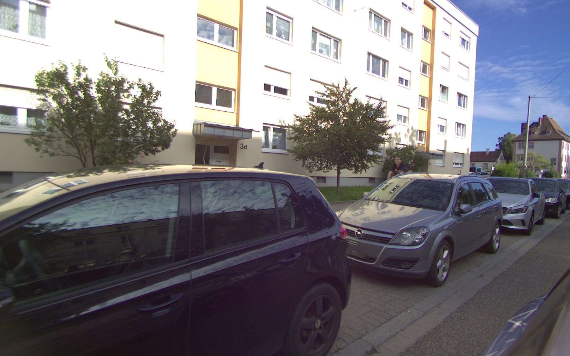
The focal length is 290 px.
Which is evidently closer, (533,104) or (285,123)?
(285,123)

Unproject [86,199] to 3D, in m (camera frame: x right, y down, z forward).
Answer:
(-0.95, 0.12, 1.44)

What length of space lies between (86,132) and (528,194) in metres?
12.5

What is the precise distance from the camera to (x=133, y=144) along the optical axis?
8.98 m

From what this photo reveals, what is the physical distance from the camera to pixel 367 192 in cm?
560

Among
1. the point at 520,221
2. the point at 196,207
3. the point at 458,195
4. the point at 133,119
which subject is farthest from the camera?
the point at 133,119

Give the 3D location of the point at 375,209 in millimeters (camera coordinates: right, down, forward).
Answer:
(1448, 511, 4502)

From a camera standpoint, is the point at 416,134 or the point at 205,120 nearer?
the point at 205,120

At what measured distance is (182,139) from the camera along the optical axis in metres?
12.1

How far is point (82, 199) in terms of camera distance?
4.64 ft

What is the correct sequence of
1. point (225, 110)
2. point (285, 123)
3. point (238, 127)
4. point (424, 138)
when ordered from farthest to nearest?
point (424, 138) → point (285, 123) → point (225, 110) → point (238, 127)

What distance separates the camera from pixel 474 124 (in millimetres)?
29922

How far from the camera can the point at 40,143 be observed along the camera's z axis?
9335mm

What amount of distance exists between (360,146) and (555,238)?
6.83 metres

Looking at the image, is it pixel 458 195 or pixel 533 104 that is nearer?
pixel 458 195

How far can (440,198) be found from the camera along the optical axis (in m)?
5.34

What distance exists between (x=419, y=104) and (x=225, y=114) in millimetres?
19389

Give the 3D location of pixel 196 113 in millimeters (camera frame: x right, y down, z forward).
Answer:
(-3642, -2558, 12742)

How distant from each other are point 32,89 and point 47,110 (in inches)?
28.3

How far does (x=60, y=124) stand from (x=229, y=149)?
680 centimetres

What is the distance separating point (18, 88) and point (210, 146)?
669 cm

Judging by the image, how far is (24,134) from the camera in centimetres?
910

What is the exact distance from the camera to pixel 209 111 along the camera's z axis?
13.1 meters
